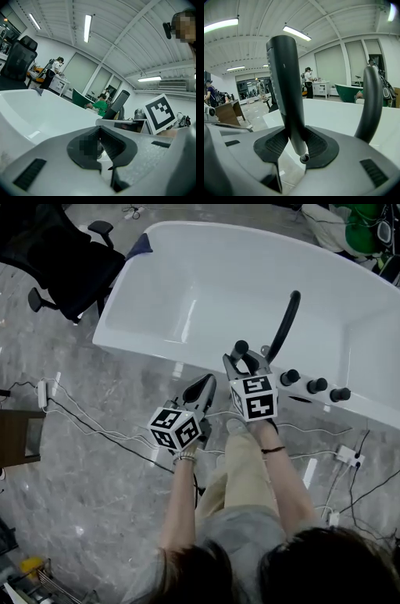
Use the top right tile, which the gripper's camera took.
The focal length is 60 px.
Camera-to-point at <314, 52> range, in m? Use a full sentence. From the viewpoint of this photo, the point at <314, 52> is 2.88 meters away.
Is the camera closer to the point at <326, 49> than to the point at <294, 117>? No.
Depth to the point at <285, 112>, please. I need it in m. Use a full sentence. Measured from the camera, the point at <285, 112> is 0.06 meters away.
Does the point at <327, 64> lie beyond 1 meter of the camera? Yes.
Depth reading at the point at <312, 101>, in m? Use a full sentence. Looking through the camera, the point at <312, 101> is about 0.88 meters away.
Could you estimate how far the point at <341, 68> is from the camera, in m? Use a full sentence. The depth at the point at <341, 68> is 2.34 meters.
